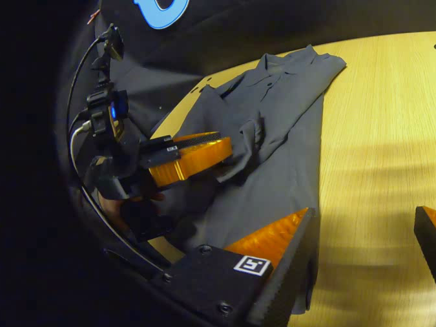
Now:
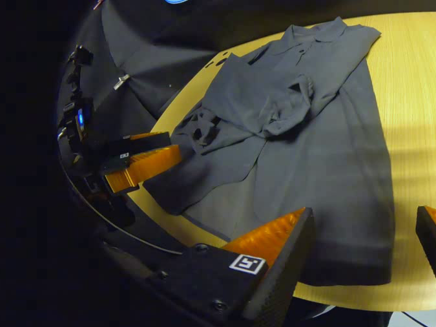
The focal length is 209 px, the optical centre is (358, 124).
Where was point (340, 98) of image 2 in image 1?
[287, 144]
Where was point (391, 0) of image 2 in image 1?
[363, 23]
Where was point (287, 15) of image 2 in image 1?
[265, 40]
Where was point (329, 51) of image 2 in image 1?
[291, 85]
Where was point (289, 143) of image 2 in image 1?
[238, 186]
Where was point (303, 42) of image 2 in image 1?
[273, 74]
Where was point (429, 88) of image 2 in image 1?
[378, 132]
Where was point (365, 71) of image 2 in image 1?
[318, 112]
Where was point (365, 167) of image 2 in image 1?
hidden
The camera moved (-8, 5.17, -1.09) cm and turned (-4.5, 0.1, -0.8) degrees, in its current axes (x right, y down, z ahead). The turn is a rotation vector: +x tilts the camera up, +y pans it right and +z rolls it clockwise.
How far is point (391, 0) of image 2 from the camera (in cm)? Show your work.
Match in image 1: (363, 23)
Lens distortion: too large to triangulate
Depth by eye ≈ 52.1 cm
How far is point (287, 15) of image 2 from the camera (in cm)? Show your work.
Match in image 1: (265, 40)
Lens distortion: too large to triangulate
Depth by eye ≈ 57.5 cm
